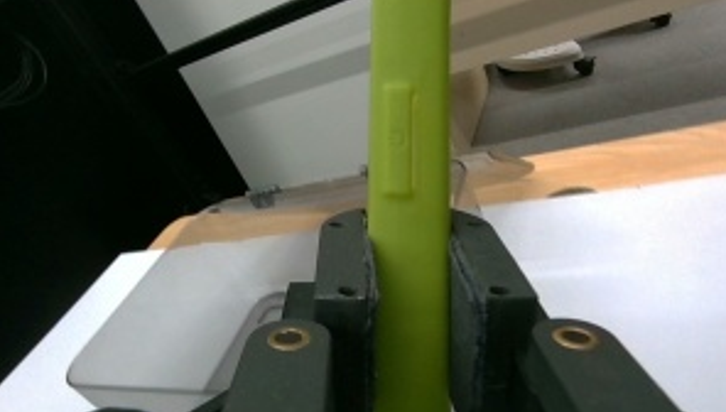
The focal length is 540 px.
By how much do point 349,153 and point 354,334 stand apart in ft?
5.48

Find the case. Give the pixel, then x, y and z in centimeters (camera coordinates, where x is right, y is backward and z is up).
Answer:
[408, 221], at (0.8, -9.3, -0.3)

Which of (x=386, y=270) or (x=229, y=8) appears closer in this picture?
(x=386, y=270)

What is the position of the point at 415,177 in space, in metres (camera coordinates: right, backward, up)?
(0.009, -0.094, 0.005)

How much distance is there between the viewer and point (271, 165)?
187.0 centimetres

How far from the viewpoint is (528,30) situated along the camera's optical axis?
1.36 metres

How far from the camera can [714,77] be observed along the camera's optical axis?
1.53 metres

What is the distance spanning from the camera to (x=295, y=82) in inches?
64.37

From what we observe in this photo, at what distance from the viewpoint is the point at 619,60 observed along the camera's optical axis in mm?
1837

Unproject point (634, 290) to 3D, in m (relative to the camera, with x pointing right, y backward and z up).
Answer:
(0.158, -0.309, -0.049)

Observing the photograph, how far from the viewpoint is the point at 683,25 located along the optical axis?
184.4 centimetres

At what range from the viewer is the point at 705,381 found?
9.85 inches

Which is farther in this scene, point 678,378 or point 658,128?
point 658,128

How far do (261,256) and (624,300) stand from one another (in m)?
0.28

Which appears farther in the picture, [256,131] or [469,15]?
[256,131]

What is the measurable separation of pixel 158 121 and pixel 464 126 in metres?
0.95

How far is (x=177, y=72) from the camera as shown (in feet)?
4.72

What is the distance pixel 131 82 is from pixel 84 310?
1.05 meters
